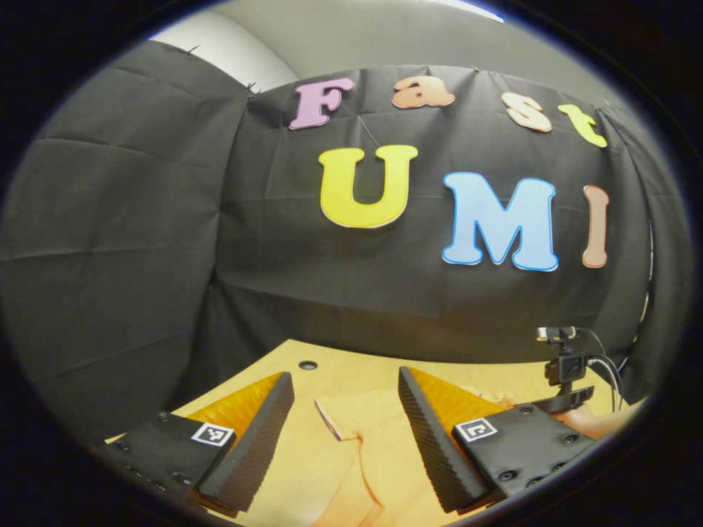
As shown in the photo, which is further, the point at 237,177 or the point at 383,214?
the point at 237,177

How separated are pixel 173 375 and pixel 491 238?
1334 mm

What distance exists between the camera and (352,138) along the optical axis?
2.680 feet

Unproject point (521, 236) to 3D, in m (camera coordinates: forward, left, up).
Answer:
(0.609, -0.551, 0.102)

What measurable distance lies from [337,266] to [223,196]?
71.3 cm

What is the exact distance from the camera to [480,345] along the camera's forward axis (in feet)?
2.14

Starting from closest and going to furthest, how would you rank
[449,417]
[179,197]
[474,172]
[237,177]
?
1. [449,417]
2. [474,172]
3. [179,197]
4. [237,177]

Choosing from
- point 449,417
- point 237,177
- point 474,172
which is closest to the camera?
point 449,417

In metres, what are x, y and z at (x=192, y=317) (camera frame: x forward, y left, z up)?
(0.834, 0.695, -0.265)

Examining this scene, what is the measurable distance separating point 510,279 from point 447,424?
2.364 feet

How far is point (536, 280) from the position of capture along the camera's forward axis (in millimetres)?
597

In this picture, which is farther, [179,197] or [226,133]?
[226,133]

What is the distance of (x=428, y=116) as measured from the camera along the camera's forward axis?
0.73m

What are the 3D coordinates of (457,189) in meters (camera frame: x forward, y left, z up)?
(0.674, -0.345, 0.276)

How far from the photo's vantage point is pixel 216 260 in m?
0.95

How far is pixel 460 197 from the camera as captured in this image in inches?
26.45

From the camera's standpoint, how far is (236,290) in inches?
35.73

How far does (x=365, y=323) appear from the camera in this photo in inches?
29.63

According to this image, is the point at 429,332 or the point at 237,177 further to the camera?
the point at 237,177

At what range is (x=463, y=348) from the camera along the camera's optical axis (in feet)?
2.19

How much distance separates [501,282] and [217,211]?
49.11 inches

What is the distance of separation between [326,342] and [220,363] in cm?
62.8

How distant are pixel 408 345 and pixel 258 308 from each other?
1.933ft
